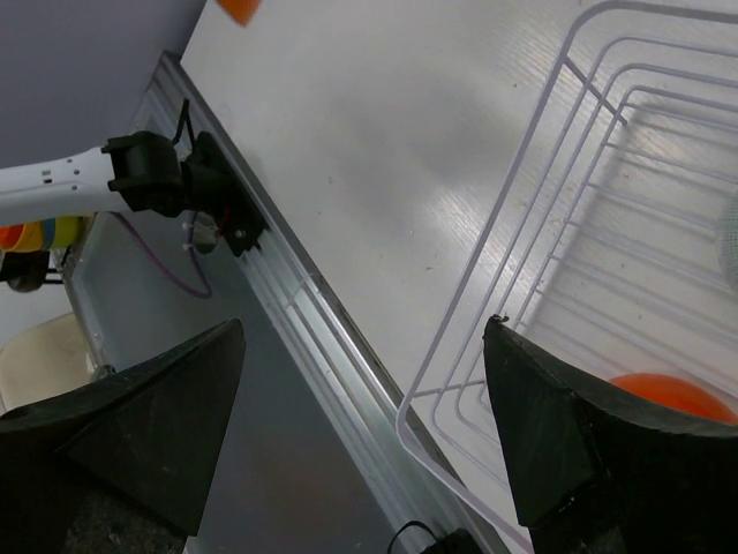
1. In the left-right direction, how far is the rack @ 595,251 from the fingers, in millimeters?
That's 173 millimeters to the right.
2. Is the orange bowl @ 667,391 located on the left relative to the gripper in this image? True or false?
false
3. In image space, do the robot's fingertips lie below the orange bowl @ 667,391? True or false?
False.
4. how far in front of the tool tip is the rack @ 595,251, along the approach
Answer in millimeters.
159 millimeters or so.
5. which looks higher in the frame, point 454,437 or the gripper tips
The gripper tips are higher in the frame.
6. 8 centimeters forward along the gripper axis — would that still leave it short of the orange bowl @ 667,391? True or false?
false
